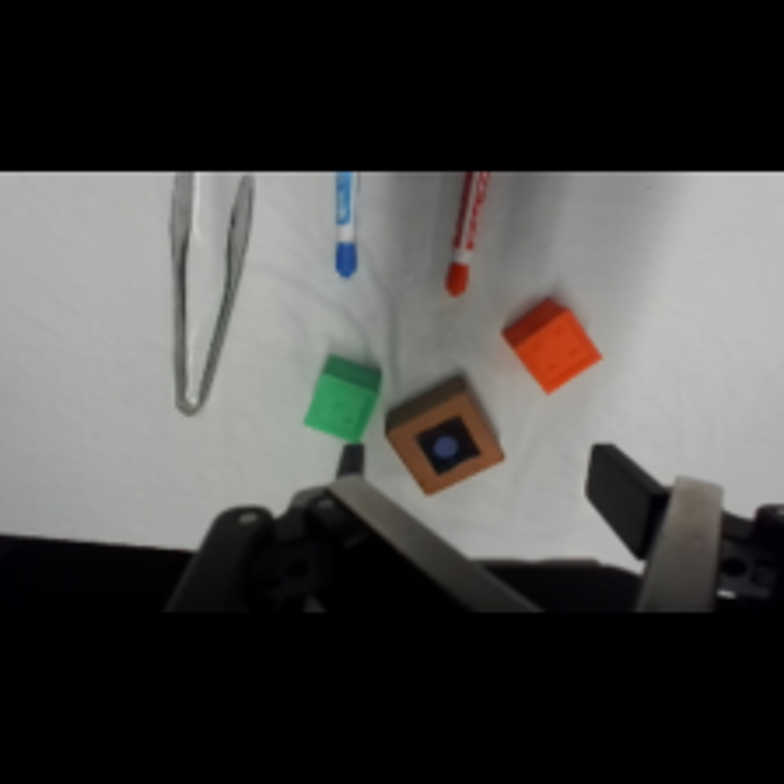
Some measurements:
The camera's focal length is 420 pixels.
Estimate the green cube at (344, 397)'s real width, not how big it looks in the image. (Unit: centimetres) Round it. 6 cm
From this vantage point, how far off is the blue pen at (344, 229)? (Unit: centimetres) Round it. 37 cm
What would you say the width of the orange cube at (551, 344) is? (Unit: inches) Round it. 2 in
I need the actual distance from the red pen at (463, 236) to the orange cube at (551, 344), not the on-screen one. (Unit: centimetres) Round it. 12 cm
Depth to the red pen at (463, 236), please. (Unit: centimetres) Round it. 36 cm
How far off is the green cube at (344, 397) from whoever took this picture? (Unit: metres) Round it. 0.41 m
